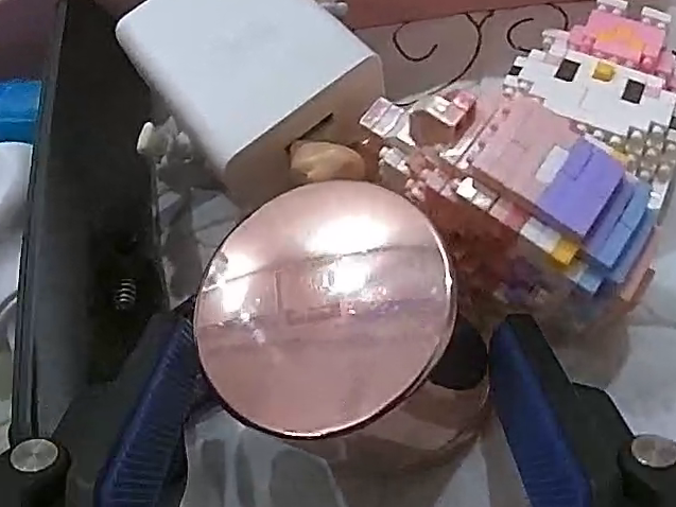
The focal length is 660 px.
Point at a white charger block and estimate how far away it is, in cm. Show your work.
Pixel: (254, 67)
Endpoints: (177, 121), (328, 11)
Apparent span = sqrt((328 - 177)**2 + (121 - 11)**2) = 187 px
Real span ~ 3.9 cm
Depth = focal length * real span / apparent span = 660 * 3.9 / 187 = 13.8 cm
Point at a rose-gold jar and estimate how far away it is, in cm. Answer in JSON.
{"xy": [330, 335], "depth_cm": 9.9}
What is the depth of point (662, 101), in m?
0.129
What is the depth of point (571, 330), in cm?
13.1
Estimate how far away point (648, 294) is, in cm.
12.9
